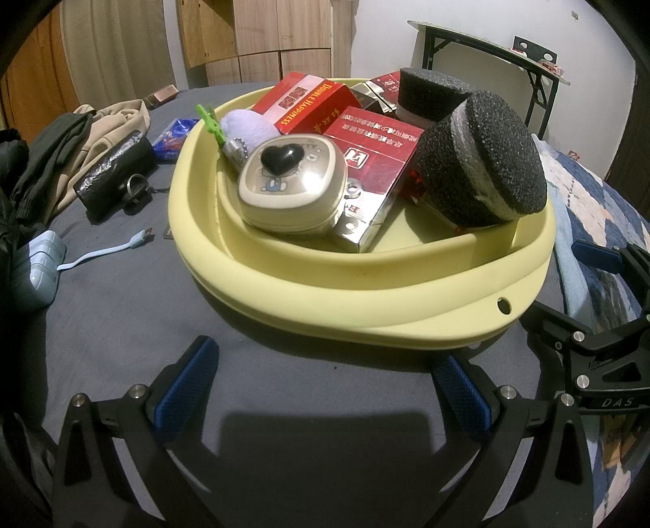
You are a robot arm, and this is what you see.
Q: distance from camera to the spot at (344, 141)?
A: Close to 0.127 m.
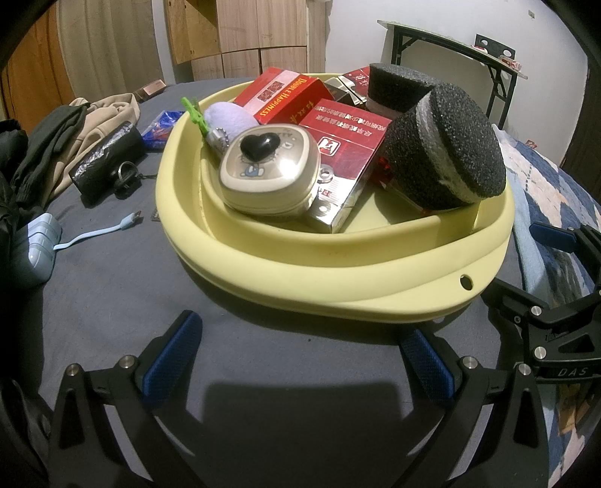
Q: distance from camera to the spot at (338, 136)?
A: Close to 0.123 m.
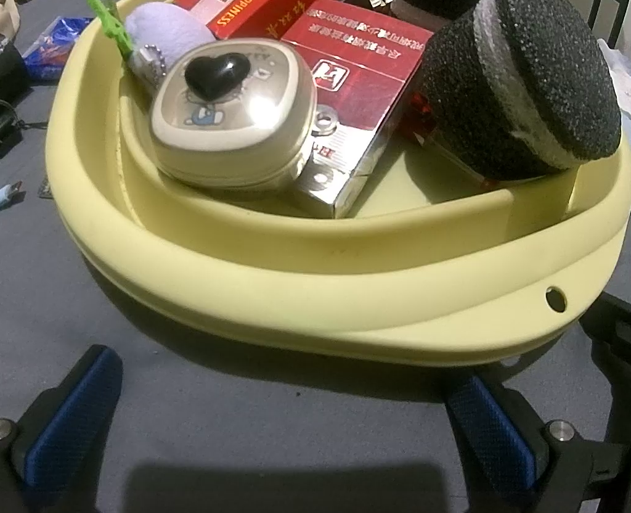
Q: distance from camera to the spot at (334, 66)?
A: Close to 0.122 m.
